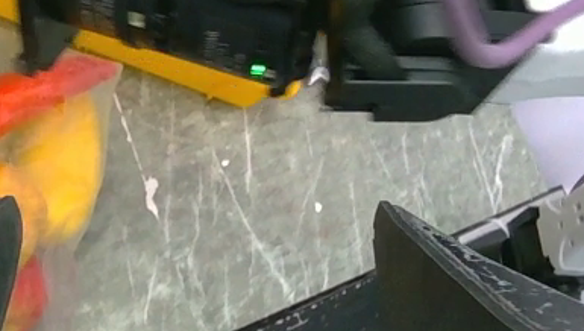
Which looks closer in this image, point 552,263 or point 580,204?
point 580,204

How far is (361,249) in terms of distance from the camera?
0.645m

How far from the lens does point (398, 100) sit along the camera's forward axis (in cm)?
26.5

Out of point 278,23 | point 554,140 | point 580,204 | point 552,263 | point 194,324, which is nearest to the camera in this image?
point 278,23

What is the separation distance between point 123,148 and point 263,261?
0.503 ft

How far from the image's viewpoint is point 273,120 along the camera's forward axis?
0.629m

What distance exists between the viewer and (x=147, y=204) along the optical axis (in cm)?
50.8

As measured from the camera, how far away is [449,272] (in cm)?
10.5

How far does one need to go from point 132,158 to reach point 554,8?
34.2 centimetres

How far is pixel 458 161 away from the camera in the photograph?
0.804 metres

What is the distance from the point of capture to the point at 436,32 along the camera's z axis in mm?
250

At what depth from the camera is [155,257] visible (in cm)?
49.7

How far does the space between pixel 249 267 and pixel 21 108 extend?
10.57 inches

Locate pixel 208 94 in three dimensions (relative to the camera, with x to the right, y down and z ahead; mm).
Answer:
(-76, -63, 583)

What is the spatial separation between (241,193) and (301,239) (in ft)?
0.232

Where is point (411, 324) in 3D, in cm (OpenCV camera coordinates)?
(2.1, 2.9, 12.3)

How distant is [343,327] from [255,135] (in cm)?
18.8

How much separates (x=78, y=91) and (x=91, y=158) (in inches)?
1.66

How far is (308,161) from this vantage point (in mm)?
640

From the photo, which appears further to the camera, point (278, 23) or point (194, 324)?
point (194, 324)

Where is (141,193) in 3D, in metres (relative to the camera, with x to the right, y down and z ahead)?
(-0.119, 0.022, 0.508)

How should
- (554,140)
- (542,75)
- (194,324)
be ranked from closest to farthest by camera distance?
1. (542,75)
2. (194,324)
3. (554,140)

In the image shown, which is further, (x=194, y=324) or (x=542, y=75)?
(x=194, y=324)
